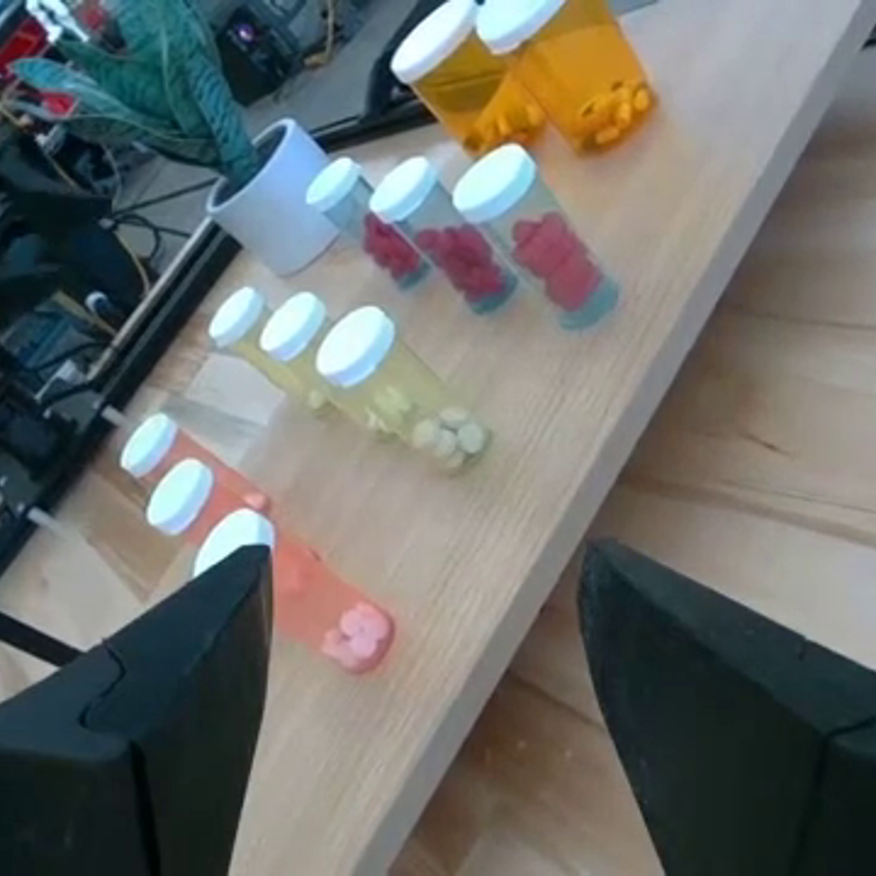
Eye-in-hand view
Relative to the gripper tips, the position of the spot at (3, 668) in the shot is lower.
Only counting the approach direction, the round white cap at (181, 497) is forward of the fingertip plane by 14.5 cm.
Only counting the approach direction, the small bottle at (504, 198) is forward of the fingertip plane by 15.8 cm.
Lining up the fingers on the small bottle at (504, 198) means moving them 3.6 cm to the right and 4.1 cm up.
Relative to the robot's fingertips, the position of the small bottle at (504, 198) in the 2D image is higher.
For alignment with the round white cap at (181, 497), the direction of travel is left.
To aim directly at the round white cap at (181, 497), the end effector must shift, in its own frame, down.
